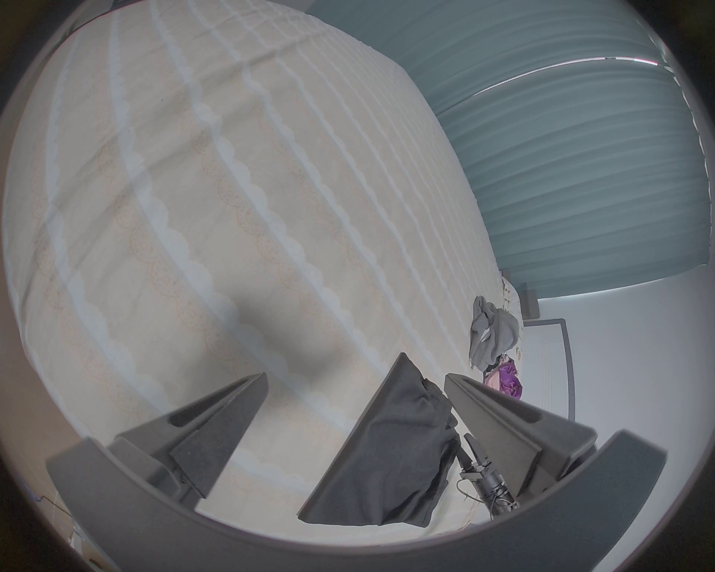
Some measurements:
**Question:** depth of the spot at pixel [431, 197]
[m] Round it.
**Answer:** I'd estimate 0.41m.

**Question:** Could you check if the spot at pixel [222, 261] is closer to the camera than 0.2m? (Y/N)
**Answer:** Y.

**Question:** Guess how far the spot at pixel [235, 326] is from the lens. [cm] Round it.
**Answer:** It's roughly 12cm from the lens.

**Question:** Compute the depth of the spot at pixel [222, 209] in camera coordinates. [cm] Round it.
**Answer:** Roughly 13cm from the viewpoint.

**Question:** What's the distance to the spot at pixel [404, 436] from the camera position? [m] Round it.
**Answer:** 0.21m, roughly.

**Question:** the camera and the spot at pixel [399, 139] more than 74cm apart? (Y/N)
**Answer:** N.

